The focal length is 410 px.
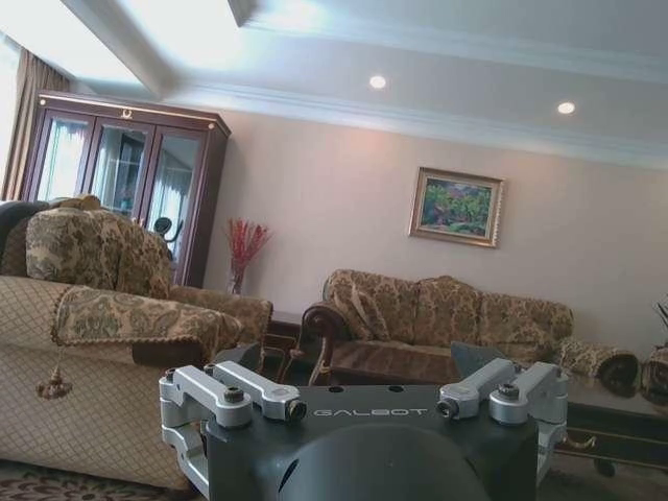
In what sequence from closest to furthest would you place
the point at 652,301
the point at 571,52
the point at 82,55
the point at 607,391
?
the point at 607,391 → the point at 571,52 → the point at 82,55 → the point at 652,301

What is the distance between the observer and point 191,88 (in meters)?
3.866

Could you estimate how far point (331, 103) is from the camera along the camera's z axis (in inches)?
150.02

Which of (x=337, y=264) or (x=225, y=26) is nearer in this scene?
(x=225, y=26)

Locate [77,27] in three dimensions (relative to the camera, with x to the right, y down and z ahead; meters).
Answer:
(-1.780, -1.579, 2.818)

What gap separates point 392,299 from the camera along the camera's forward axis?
337.1 centimetres

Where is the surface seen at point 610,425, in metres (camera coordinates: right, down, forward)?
(1.061, 0.655, 1.573)

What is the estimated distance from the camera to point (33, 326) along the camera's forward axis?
1296mm

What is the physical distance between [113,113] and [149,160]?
1.683 feet

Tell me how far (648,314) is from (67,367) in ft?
14.244

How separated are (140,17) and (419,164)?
98.66 inches

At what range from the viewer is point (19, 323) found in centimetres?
130.1

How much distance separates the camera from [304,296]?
3.710 metres

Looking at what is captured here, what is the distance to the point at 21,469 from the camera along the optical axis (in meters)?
1.443

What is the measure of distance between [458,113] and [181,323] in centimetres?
329.4

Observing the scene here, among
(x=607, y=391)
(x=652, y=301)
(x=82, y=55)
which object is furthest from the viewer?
(x=652, y=301)

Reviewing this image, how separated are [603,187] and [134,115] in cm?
419.5

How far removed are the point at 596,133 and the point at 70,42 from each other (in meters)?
4.434

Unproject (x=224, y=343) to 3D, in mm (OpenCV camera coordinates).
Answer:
(-370, 295, 1376)

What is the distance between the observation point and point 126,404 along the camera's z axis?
4.606ft

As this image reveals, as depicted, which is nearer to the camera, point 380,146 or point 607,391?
point 607,391

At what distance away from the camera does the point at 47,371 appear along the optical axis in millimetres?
1388

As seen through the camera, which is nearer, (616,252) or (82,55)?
(82,55)
